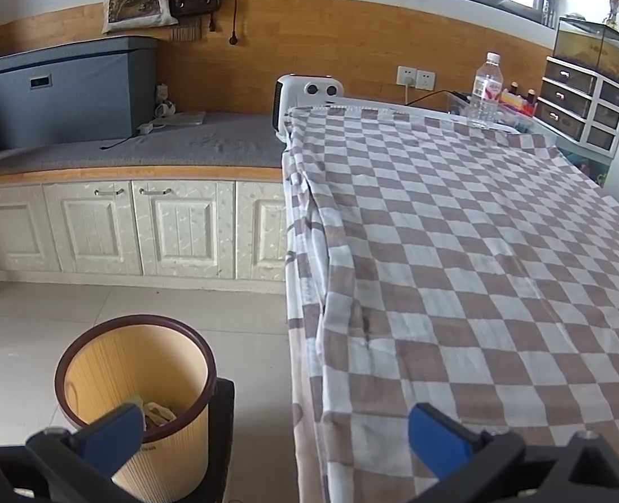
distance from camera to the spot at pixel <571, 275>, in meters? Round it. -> Around 0.46m.
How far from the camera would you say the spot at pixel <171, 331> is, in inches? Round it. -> Around 26in.
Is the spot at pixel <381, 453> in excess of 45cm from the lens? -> No.
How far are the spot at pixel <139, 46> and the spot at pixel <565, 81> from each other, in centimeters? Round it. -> Around 163cm.
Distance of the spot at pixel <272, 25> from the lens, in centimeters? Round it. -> Around 160cm.
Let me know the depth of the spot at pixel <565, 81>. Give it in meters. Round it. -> Around 1.34m.
